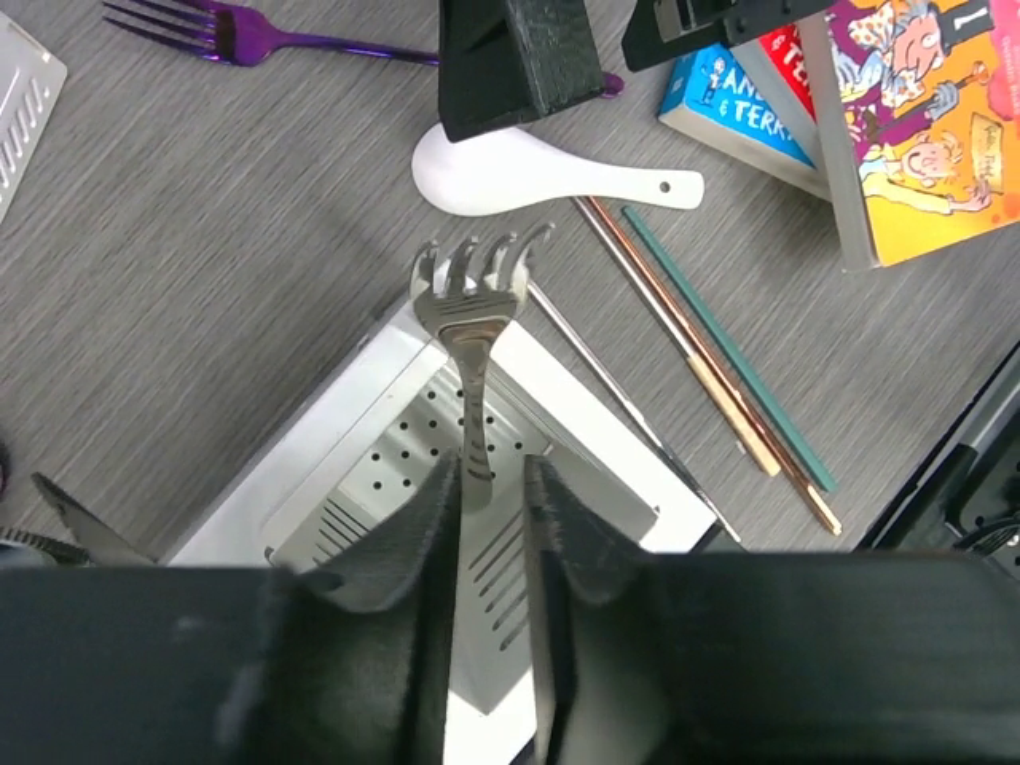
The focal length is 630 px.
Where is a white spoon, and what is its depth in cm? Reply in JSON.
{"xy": [501, 171], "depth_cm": 26.7}
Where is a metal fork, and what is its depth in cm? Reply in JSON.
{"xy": [211, 31], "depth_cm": 25.0}
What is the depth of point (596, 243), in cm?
29.8
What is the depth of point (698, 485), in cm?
32.2
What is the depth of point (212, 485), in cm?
27.1
